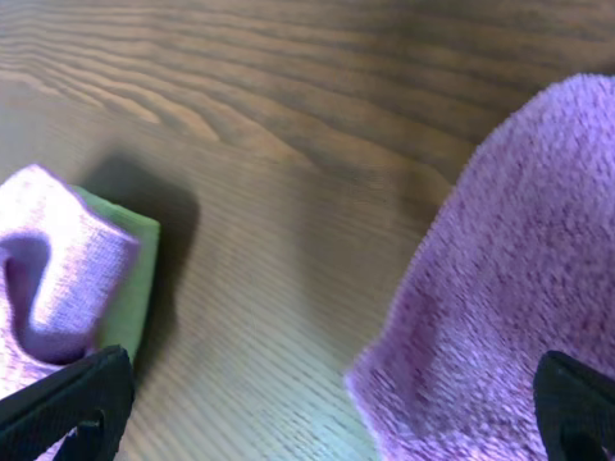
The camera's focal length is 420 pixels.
does the tool need to go right to center on the purple cloth @ (18, 288)
Return a boolean.
=> false
Report the distance the purple cloth @ (18, 288) lies ahead of the fingertips along the gripper's heading. Use millimetres. Digits only.
=> 107
How far in the gripper's pointing direction does the yellow-green cloth @ (123, 320) lie beyond the fingertips (millimetres)? Digits only.
=> 109
How far does the yellow-green cloth @ (123, 320) sit to either side of the jaws (millimetres)? Digits only. Use signs: + is right.
=> -111
